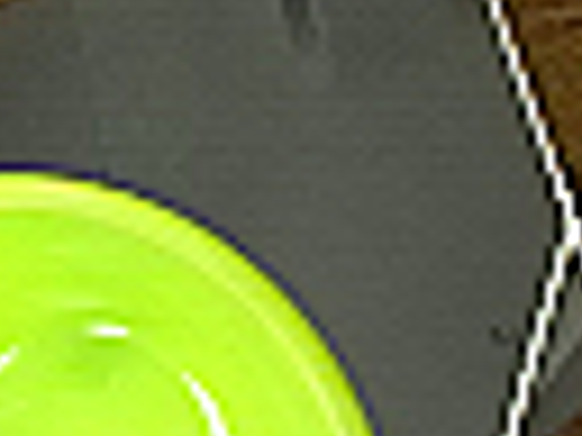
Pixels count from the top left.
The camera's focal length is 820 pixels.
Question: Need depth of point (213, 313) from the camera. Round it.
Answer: 17 cm.

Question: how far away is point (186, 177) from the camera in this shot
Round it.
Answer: 45 cm.

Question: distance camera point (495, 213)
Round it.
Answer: 41 cm.

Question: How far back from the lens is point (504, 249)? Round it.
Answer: 41 cm.

